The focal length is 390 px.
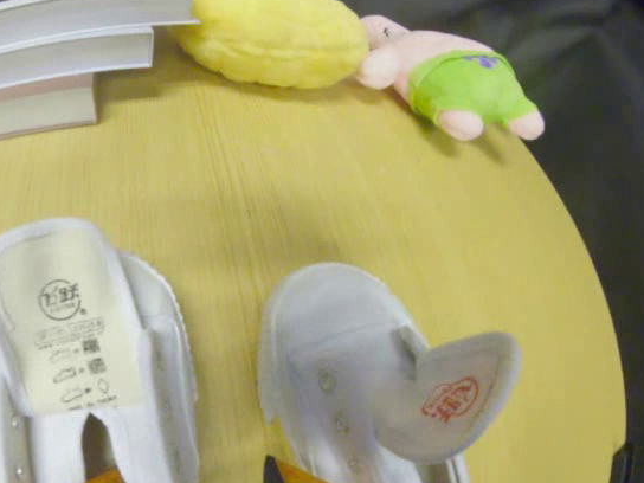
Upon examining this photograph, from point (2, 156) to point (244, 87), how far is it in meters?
0.208

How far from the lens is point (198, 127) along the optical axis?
272 mm

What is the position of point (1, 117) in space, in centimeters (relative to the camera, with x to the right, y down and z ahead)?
(-20.1, -11.5, 18.7)

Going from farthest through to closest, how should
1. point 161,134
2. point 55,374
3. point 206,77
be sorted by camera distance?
point 206,77 → point 161,134 → point 55,374

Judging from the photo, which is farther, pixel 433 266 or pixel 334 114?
pixel 334 114

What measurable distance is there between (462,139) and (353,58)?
127 millimetres

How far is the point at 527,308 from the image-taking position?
0.305m

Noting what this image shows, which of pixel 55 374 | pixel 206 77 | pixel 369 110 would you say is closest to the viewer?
pixel 55 374

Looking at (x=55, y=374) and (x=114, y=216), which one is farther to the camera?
(x=114, y=216)

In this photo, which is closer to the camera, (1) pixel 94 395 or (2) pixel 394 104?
(1) pixel 94 395

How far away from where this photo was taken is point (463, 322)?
267 millimetres

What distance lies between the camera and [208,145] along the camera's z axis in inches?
10.44

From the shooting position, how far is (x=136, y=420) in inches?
3.71

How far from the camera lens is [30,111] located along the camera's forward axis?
197 mm

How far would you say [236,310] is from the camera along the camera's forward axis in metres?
0.204

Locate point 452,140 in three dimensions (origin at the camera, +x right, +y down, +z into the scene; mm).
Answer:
(147, -130, 397)

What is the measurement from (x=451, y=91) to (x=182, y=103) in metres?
0.243

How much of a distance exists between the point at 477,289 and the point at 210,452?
9.23 inches

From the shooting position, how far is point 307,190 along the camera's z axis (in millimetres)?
273

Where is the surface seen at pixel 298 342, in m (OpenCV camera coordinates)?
(-0.009, 0.050, 0.164)

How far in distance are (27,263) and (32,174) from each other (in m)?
0.147

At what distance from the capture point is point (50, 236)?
10.1 cm

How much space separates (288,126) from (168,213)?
0.139 metres
